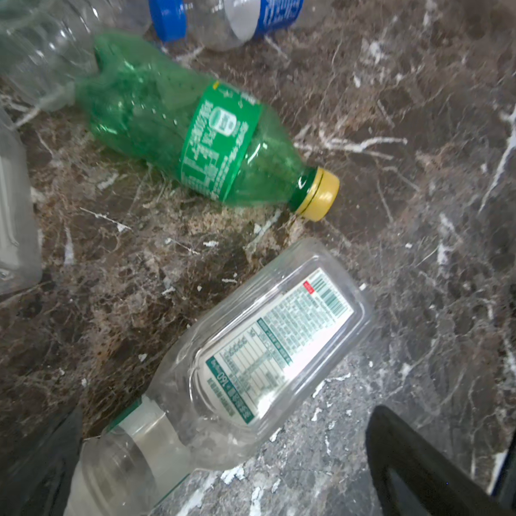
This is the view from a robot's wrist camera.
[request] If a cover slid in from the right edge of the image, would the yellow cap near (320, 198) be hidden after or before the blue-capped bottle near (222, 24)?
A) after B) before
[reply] B)
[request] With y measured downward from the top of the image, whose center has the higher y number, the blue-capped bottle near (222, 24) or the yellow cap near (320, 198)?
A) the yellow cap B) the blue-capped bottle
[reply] A)
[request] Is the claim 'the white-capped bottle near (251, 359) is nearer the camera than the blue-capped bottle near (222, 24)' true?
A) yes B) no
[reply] A)
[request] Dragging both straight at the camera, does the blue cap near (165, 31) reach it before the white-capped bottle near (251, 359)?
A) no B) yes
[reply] A)
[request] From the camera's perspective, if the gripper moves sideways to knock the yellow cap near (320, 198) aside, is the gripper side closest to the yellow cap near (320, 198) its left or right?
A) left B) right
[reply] B)
